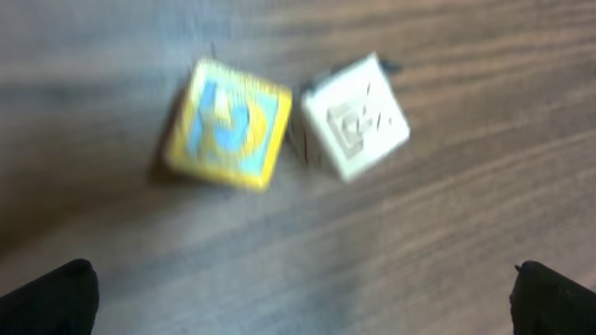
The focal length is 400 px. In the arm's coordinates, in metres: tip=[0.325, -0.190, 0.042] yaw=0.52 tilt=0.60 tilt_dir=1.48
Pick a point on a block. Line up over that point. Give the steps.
Block: pixel (233, 113)
Spot straight below the gripper: (242, 238)
Gap right in the picture ≈ -0.011 m
Gap up in the picture ≈ 0.042 m
Picture right, in the arm's axes = (cos(yaw), sin(yaw)) = (cos(0.52), sin(0.52)) = (0.868, 0.497)
Picture up, in the arm's axes = (-sin(yaw), cos(yaw)) = (-0.497, 0.868)
Move = gap right * picture right + gap up * picture up = -0.011 * (0.868, 0.497) + 0.042 * (-0.497, 0.868) = (-0.030, 0.031) m
New position = tip + move = (0.325, -0.190) + (-0.030, 0.031) = (0.295, -0.159) m
Distance to move = sqrt((-0.030)^2 + 0.031^2) = 0.043 m
Lined up already (within 0.02 m)? 0.043 >= 0.02, so no
